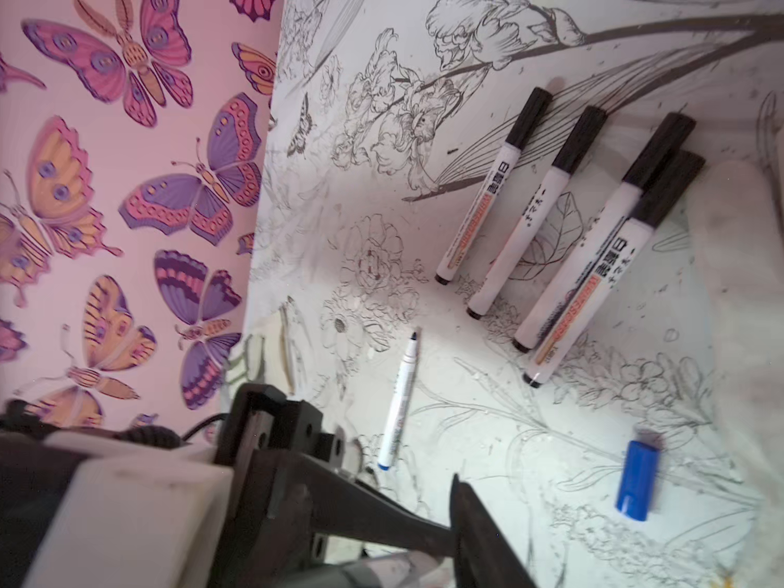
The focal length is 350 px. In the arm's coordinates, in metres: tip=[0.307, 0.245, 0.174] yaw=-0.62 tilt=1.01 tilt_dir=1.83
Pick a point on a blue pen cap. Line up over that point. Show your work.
Blue pen cap: pixel (639, 479)
Going straight down, the gripper lands at: (608, 425)
Offset right in the picture ≈ 0.016 m
Offset up in the picture ≈ -0.021 m
Picture right, in the arm's axes = (cos(yaw), sin(yaw)) = (cos(-0.62), sin(-0.62)) = (0.814, -0.581)
Picture up, in the arm's axes = (-sin(yaw), cos(yaw)) = (0.581, 0.814)
Move = offset right × picture right + offset up × picture up = 0.016 × (0.814, -0.581) + (-0.021) × (0.581, 0.814) = (0.001, -0.026) m
Goal = tip + move = (0.307, 0.245) + (0.001, -0.026) = (0.308, 0.219) m
Distance to move = √(0.001² + (-0.026)²) = 0.026 m
Lined up before the move (within 0.02 m)? 0.026 ≥ 0.02, so no
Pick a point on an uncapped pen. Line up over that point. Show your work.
Uncapped pen: pixel (399, 401)
Going straight down, the gripper lands at: (608, 425)
Offset right in the picture ≈ -0.164 m
Offset up in the picture ≈ -0.005 m (measured in the arm's xy plane; from this camera angle, the point appears above the landing spot)
Picture right, in the arm's axes = (cos(yaw), sin(yaw)) = (cos(-0.62), sin(-0.62)) = (0.814, -0.581)
Picture up, in the arm's axes = (-sin(yaw), cos(yaw)) = (0.581, 0.814)
Move = offset right × picture right + offset up × picture up = -0.164 × (0.814, -0.581) + (-0.005) × (0.581, 0.814) = (-0.136, 0.091) m
Goal = tip + move = (0.307, 0.245) + (-0.136, 0.091) = (0.171, 0.336) m
Distance to move = √((-0.136)² + 0.091²) = 0.164 m
Lined up before the move (within 0.02 m)? 0.164 ≥ 0.02, so no
